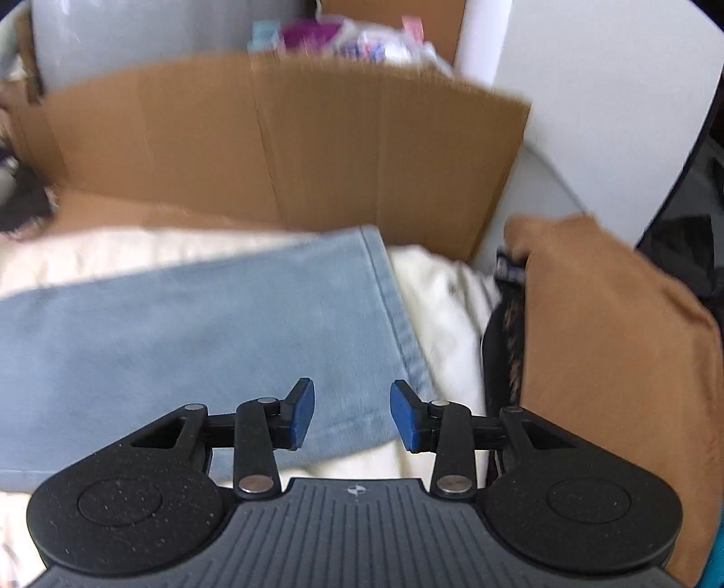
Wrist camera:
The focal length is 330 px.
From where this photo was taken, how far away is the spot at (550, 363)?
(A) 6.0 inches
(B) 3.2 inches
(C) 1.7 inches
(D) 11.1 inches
(A)
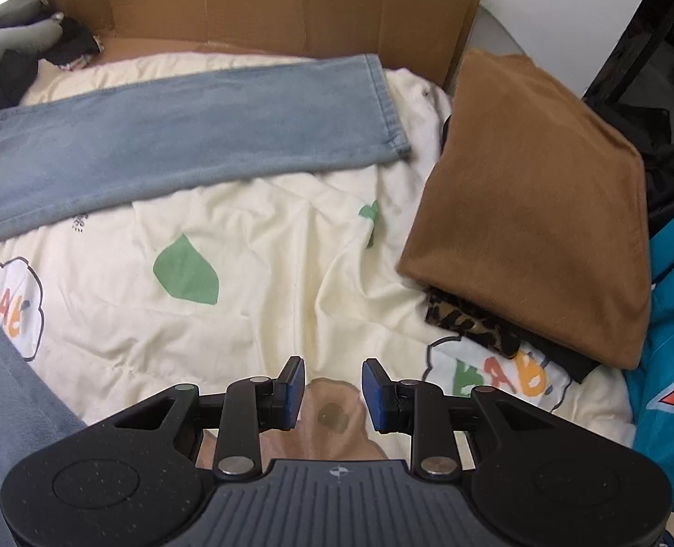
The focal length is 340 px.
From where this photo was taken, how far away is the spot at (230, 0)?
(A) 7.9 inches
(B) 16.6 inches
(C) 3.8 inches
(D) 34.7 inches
(B)
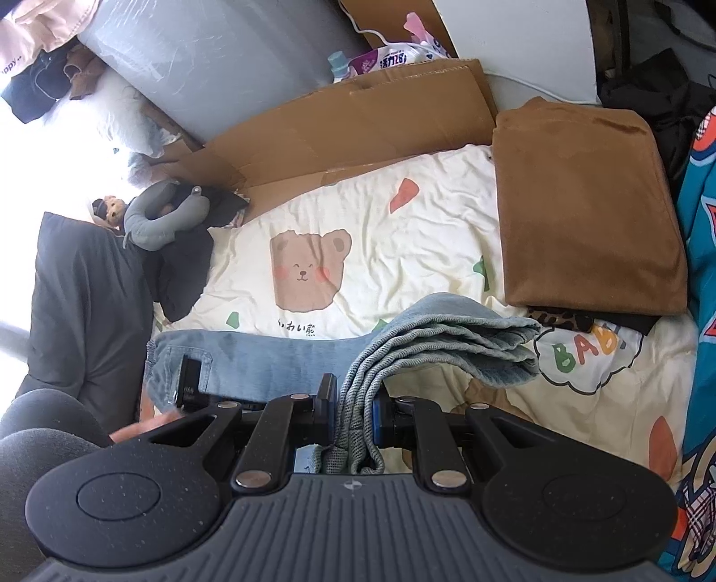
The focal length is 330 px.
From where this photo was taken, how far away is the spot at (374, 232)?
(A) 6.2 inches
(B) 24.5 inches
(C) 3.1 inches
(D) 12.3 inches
(B)
